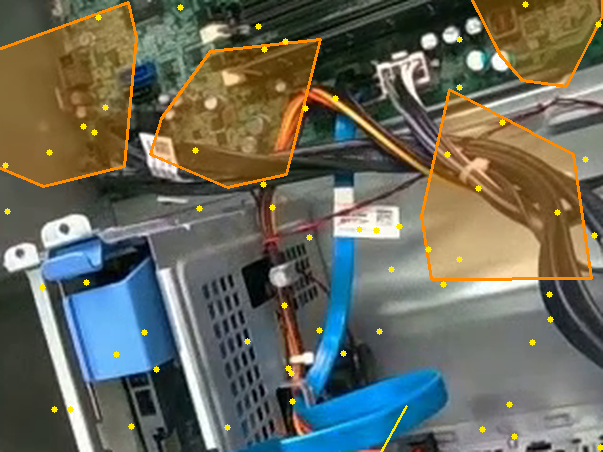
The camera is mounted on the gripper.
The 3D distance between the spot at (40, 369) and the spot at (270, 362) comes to 3.9 inches.
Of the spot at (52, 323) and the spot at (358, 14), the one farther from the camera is the spot at (358, 14).
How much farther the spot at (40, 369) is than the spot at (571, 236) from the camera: 2.3 inches.
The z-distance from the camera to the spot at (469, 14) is 11.9 inches.
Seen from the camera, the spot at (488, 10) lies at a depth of 11.9 inches.
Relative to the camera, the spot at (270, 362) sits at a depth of 10.7 inches.
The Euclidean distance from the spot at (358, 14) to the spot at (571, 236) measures 5.2 inches.
